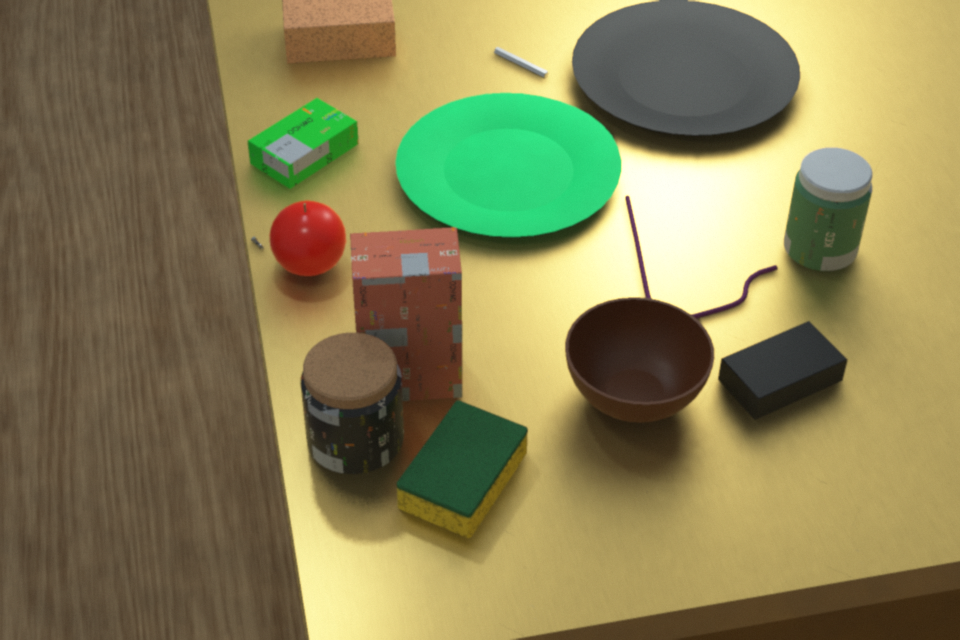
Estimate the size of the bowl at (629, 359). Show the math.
Actual size: about 13.7 cm
Endpoints: (566, 359), (713, 359)
Apparent size = 713 - 566 = 147 px
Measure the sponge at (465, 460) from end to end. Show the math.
Actual size: about 11.9 cm
Endpoints: (426, 520), (496, 415)
Apparent size = sqrt((496 - 426)^2 + (520 - 415)^2) = 126 px
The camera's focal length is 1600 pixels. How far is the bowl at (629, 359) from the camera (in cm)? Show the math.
Depth = focal length * actual size / apparent size = 1600 * 13.7 / 147 = 149.1 cm
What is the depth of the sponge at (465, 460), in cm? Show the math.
Depth = focal length * actual size / apparent size = 1600 * 11.9 / 126 = 151.1 cm
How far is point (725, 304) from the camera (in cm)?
160.2
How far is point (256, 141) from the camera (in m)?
1.736
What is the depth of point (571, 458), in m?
1.464
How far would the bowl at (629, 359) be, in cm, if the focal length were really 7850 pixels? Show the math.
Depth = focal length * actual size / apparent size = 7850 * 13.7 / 147 = 731.6 cm
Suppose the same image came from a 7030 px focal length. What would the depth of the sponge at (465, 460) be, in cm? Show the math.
Depth = focal length * actual size / apparent size = 7030 * 11.9 / 126 = 663.9 cm
